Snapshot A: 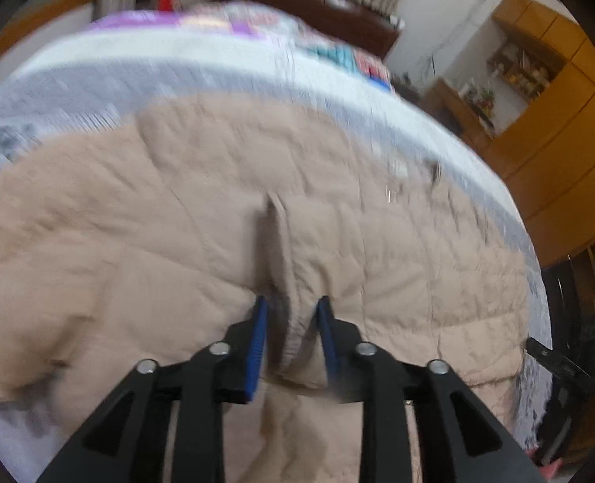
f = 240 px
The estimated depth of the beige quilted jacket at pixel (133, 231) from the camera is 118 millimetres.
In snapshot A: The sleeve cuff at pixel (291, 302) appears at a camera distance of 121 millimetres.
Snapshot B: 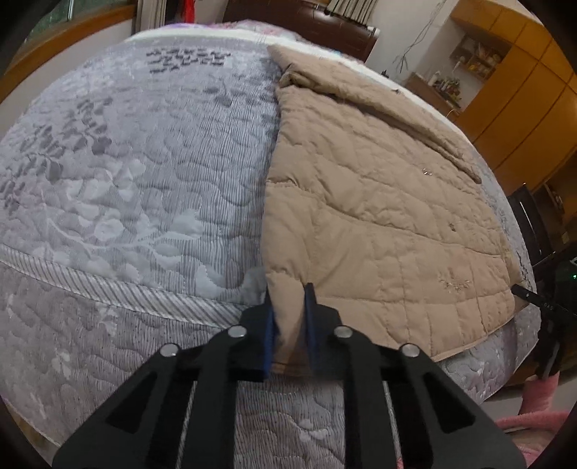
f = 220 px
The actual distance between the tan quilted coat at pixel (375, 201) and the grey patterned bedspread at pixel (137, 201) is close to 192 millimetres.
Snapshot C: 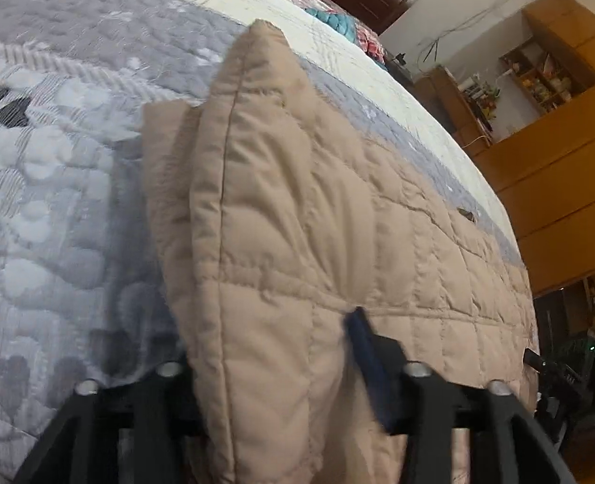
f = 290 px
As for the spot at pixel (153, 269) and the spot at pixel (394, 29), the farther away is the spot at pixel (394, 29).
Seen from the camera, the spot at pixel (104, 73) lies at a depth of 116 millimetres.
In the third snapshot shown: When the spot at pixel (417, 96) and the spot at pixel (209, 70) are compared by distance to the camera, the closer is the spot at pixel (209, 70).
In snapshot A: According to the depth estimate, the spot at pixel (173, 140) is 160 millimetres from the camera.
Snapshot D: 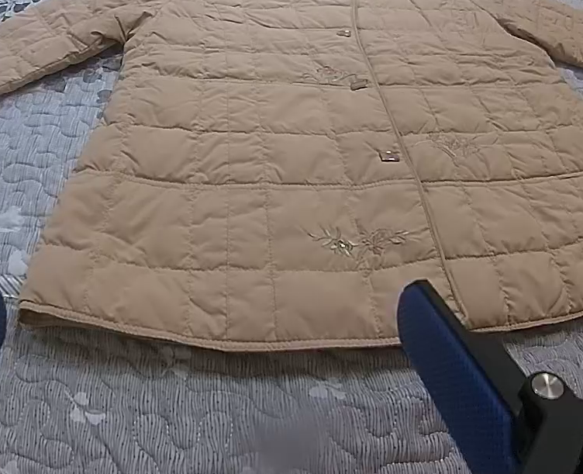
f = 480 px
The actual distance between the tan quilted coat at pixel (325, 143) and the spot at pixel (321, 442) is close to 210 millimetres.
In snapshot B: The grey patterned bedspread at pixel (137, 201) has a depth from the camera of 132 millimetres.
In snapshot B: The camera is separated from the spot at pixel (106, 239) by 114 millimetres.
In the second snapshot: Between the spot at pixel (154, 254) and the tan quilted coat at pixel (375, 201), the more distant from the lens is the tan quilted coat at pixel (375, 201).
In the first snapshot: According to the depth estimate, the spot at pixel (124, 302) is 99 millimetres from the camera.
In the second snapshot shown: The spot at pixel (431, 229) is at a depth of 195 millimetres.
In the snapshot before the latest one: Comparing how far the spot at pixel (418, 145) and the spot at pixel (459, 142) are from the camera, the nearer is the spot at pixel (418, 145).
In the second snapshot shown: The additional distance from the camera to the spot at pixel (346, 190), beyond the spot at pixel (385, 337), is 51 millimetres.
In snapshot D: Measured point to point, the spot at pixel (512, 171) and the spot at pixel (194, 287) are 255 millimetres apart.
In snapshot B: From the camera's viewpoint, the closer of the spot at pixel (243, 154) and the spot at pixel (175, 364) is the spot at pixel (175, 364).
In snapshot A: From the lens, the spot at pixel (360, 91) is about 372 millimetres away.
